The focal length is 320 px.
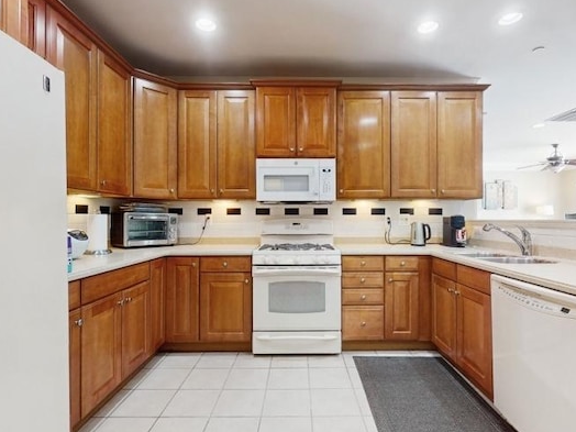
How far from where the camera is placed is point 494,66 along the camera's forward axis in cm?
307

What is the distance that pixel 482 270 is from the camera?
2.00 m

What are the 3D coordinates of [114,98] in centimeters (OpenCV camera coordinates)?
(-137, -93, 251)

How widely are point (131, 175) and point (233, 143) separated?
3.09ft

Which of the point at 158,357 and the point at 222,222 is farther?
the point at 222,222

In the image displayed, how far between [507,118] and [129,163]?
201 inches

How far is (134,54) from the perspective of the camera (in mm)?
2928

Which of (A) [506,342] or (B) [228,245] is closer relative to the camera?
(A) [506,342]

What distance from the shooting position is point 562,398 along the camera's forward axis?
53.3 inches

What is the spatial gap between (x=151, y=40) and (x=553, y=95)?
14.7ft

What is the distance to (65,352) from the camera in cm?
117

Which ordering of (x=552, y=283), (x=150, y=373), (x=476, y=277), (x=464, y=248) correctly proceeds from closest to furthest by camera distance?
(x=552, y=283), (x=476, y=277), (x=150, y=373), (x=464, y=248)

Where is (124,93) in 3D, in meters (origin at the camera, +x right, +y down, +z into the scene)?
(-1.37, -1.02, 2.66)

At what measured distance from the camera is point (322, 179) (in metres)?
2.94

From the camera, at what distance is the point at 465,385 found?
88.7 inches

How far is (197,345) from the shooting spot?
9.21 ft

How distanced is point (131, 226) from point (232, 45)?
1813 mm

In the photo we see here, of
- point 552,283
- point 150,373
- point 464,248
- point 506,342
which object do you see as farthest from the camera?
point 464,248

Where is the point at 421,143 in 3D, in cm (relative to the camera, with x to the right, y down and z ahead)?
(128, -70, 306)

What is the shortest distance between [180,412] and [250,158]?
81.5 inches

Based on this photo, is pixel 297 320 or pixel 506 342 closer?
pixel 506 342

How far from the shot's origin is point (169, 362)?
8.61ft

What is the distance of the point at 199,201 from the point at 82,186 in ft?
4.16
